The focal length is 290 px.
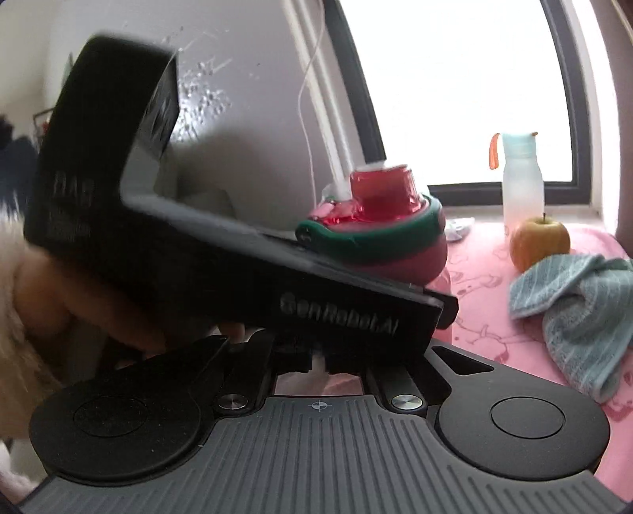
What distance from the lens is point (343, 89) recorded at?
602 mm

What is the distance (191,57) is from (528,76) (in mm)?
777

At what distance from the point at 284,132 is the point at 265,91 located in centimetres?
10.6

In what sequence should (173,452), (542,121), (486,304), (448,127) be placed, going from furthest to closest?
(448,127) > (542,121) > (486,304) > (173,452)

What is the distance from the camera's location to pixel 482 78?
16.82 inches

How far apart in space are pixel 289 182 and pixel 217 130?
26.3 cm

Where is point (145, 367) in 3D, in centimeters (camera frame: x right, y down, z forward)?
(-4.8, 3.0, 6.4)

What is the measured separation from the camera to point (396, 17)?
458 millimetres

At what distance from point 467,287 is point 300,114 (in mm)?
434

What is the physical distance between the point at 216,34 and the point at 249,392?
0.755 metres

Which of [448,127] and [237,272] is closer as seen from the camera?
[237,272]

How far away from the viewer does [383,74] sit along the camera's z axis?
1.787 ft

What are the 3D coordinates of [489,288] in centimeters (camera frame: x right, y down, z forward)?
(19.3, 3.9, 30.2)

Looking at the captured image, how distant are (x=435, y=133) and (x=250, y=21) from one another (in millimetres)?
470

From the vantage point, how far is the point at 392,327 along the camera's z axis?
0.234 ft

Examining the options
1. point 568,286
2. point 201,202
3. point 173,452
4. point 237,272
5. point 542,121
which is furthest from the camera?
point 201,202

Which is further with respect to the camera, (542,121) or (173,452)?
(542,121)

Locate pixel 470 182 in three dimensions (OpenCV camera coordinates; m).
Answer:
(0.294, -0.145, 0.529)

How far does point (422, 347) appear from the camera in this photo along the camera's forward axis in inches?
2.90

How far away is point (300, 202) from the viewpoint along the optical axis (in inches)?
23.42

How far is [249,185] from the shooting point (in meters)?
0.674

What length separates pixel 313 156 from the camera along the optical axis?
54.8cm
